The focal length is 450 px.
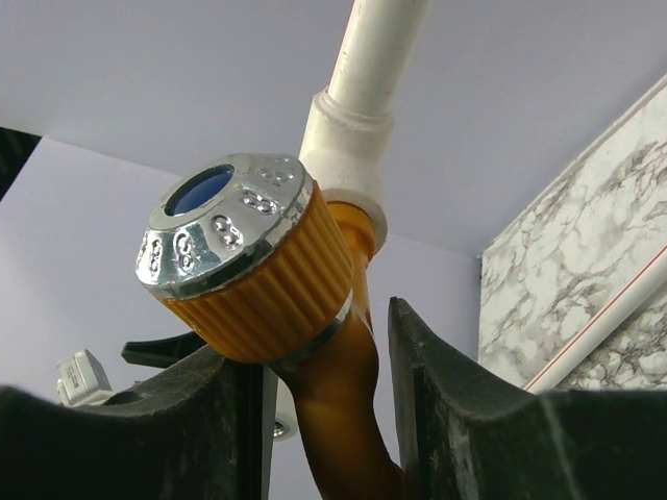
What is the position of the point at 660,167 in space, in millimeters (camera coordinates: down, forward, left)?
(-97, 510, -384)

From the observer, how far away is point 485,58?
581 millimetres

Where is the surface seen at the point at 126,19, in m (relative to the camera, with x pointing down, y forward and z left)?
(-0.320, 0.635, 0.286)

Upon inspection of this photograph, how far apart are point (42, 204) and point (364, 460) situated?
930 mm

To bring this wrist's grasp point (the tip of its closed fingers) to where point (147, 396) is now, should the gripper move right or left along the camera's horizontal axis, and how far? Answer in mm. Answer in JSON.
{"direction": "left", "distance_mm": 31}

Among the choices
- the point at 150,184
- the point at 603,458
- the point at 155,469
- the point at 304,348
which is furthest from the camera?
the point at 150,184

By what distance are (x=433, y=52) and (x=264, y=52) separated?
23.4 cm

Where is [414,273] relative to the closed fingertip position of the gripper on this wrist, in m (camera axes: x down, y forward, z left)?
(0.030, 0.796, -0.169)

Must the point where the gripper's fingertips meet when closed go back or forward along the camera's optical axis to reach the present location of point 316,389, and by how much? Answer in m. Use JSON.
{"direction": "back", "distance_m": 0.048}

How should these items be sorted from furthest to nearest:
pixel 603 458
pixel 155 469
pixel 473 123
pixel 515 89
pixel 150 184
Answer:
1. pixel 150 184
2. pixel 473 123
3. pixel 515 89
4. pixel 155 469
5. pixel 603 458

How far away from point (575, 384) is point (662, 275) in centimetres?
18.3

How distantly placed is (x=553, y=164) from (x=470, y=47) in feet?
0.854

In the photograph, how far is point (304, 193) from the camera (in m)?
0.084

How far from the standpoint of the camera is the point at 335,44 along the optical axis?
606 mm

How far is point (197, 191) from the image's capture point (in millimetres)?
88

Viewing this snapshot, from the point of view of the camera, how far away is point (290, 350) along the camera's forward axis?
0.091 metres

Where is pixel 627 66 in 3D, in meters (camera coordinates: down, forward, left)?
(-0.232, 0.550, -0.371)

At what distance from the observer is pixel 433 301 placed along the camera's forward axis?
921mm

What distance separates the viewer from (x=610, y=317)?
0.486 metres

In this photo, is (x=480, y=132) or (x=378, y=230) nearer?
(x=378, y=230)

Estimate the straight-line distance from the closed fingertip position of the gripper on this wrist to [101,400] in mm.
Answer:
283

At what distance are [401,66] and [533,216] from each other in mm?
693

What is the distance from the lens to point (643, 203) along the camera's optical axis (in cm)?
52.1

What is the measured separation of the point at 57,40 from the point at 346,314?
79.2 cm

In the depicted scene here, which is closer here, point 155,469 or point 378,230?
point 155,469

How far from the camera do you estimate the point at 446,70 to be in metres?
0.606
